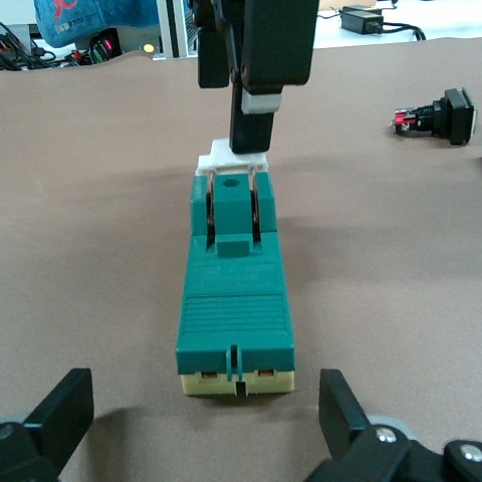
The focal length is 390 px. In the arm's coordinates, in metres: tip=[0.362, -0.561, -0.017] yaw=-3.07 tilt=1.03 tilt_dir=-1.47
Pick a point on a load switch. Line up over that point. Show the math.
Load switch: pixel (236, 291)
Going straight down, the gripper lands at: (205, 392)
Gap right in the picture ≈ 0.016 m
Gap up in the picture ≈ 0.021 m
Picture right, in the arm's axes = (cos(yaw), sin(yaw)) = (cos(-3.07), sin(-3.07)) = (-0.997, -0.072)
Picture up, in the arm's axes = (-sin(yaw), cos(yaw)) = (0.072, -0.997)
Move = gap right × picture right + gap up × picture up = 0.016 × (-0.997, -0.072) + 0.021 × (0.072, -0.997) = (-0.014, -0.022) m
Goal = tip + move = (0.362, -0.561) + (-0.014, -0.022) = (0.348, -0.583) m
Length of the move = √((-0.014)² + (-0.022)²) = 0.026 m
Lined up before the move (within 0.02 m)? 0.026 ≥ 0.02, so no
